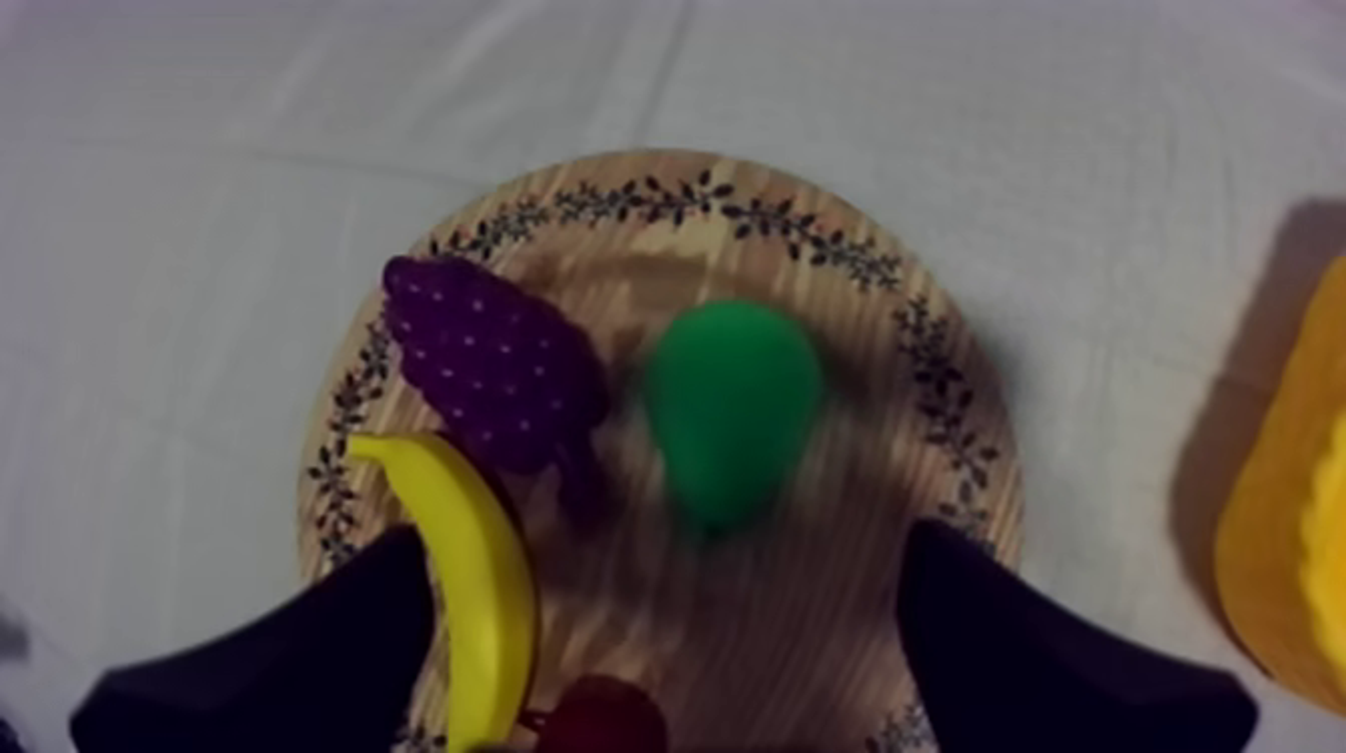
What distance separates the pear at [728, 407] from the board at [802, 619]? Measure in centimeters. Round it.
Estimated: 9 centimeters.
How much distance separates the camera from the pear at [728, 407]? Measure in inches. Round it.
About 10 inches from the camera.
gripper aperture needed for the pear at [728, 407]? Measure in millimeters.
Close to 59 millimeters.
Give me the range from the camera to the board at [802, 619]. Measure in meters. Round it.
0.29 meters.
